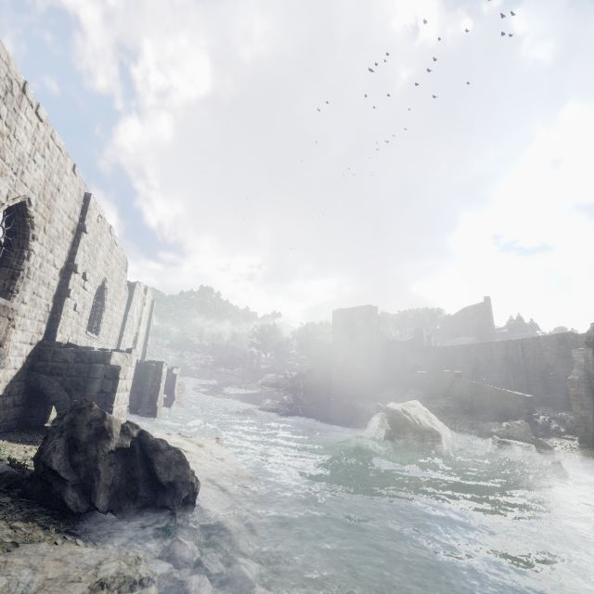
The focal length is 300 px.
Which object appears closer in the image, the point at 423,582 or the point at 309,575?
the point at 309,575

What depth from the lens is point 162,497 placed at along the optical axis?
7043mm

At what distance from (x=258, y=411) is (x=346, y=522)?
24.3 metres

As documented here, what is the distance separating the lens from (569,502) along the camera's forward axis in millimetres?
12828

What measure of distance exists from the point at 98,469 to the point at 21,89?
1031cm

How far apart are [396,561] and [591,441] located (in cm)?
1714

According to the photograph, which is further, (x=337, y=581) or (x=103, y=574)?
(x=337, y=581)

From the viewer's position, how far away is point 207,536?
718cm

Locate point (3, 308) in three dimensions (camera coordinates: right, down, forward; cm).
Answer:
(-472, 19, 477)

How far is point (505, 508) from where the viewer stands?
12820 mm

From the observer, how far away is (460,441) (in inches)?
821

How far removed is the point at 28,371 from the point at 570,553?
19.3 meters

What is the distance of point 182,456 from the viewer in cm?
737

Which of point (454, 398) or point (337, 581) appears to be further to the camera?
point (454, 398)

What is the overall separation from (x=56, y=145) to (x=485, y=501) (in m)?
22.5

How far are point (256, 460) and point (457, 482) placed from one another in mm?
10560

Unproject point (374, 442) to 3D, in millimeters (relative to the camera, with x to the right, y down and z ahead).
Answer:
(4689, 8788, 17969)

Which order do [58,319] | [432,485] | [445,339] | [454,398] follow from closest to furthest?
[58,319]
[432,485]
[454,398]
[445,339]

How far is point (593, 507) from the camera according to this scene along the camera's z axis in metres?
12.6

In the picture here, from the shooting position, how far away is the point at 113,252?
58.0 feet

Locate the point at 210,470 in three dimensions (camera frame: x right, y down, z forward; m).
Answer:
(-2.97, 5.93, 10.18)

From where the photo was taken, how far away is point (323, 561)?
719 centimetres

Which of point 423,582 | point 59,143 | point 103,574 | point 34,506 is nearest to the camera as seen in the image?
point 103,574
